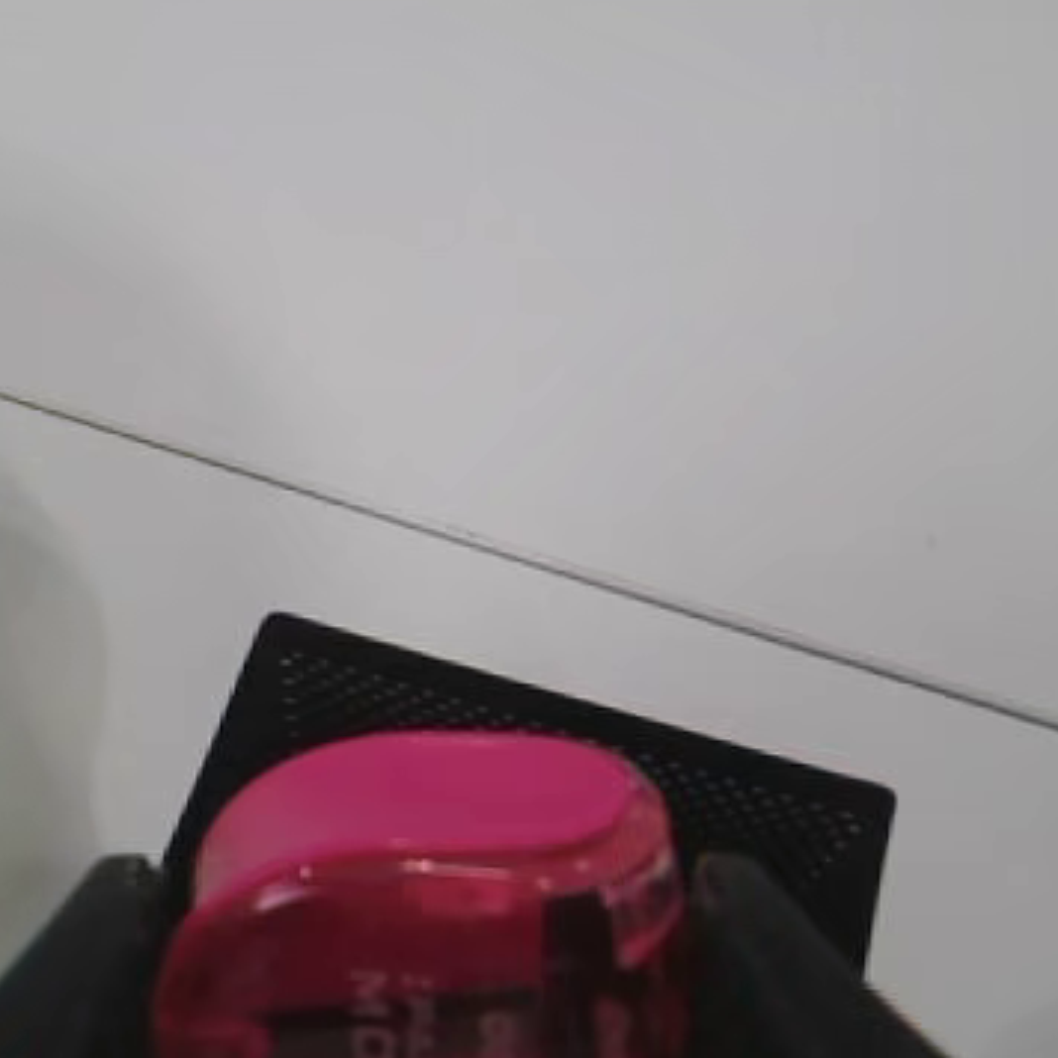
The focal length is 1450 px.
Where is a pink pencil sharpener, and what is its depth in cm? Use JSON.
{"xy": [426, 1005], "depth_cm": 10.6}
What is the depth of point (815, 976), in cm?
9.6
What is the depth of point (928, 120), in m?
0.35
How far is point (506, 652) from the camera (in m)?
0.29
